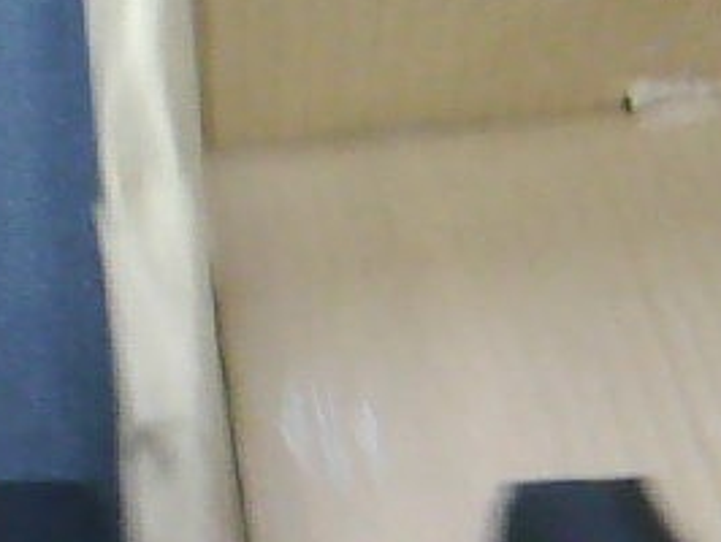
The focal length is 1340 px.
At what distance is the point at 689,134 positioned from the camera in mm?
343

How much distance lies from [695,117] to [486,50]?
2.65 inches

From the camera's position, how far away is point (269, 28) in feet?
0.952

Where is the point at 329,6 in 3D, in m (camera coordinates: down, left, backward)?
(-0.057, 0.007, -0.285)

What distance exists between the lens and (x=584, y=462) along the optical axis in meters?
0.298

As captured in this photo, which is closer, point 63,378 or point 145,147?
point 145,147

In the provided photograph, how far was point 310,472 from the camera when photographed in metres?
0.290

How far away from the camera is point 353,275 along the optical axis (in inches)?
12.46

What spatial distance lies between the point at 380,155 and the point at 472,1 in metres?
0.055

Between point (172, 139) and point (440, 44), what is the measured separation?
0.189m

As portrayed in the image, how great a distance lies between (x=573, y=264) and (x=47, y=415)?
12.9cm

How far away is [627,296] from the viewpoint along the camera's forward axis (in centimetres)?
32.0

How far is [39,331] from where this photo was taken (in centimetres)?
32.5

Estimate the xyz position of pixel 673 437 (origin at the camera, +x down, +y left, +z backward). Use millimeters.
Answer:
(37, -69, -305)

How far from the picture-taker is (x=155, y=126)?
0.399 feet

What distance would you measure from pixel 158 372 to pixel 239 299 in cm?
19.7

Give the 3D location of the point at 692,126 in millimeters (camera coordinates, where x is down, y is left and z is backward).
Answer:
(-37, -84, -344)

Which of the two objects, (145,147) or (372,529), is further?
(372,529)

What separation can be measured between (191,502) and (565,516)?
37mm

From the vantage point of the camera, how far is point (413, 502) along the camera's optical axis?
0.943ft
